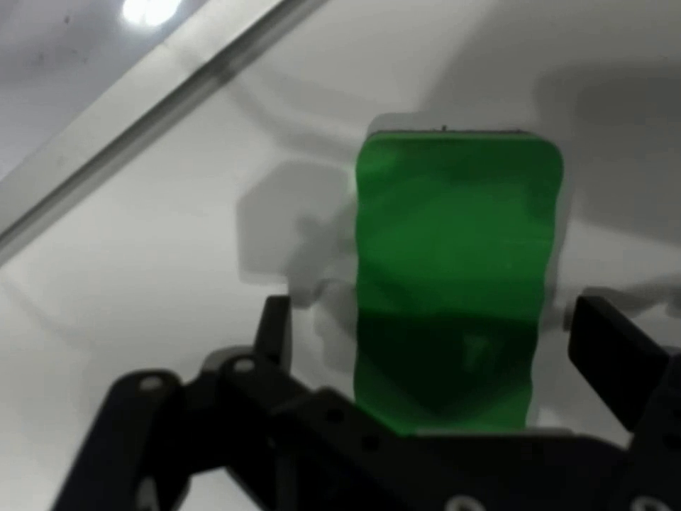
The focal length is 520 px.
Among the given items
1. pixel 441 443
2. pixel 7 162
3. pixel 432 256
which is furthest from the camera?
pixel 7 162

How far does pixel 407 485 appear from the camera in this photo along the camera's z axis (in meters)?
0.073

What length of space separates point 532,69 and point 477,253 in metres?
0.055

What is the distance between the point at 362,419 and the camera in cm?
9.1

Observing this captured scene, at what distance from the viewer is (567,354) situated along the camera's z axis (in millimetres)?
176

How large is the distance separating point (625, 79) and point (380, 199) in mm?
76

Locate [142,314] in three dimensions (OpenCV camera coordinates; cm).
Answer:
(-7.2, 2.1, 18.9)

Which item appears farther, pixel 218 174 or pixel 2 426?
pixel 2 426

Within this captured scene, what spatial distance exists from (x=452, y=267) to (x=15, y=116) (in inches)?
5.60

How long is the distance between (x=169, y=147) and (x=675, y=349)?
0.581 feet

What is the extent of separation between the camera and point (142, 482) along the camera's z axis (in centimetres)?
8.2

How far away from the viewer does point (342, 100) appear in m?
0.157

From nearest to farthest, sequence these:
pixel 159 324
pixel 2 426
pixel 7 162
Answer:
1. pixel 7 162
2. pixel 159 324
3. pixel 2 426

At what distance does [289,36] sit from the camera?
153mm

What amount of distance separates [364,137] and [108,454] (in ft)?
0.365

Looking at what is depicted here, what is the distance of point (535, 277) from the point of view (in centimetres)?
14.6

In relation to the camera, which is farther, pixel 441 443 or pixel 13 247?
pixel 13 247

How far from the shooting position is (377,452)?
0.272 ft

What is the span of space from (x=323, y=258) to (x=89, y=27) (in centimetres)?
9.8

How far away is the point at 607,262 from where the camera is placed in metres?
0.164

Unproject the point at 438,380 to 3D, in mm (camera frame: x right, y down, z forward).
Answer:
(30, 38, 158)

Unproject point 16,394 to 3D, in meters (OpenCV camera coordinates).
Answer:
(-0.130, 0.056, 0.207)
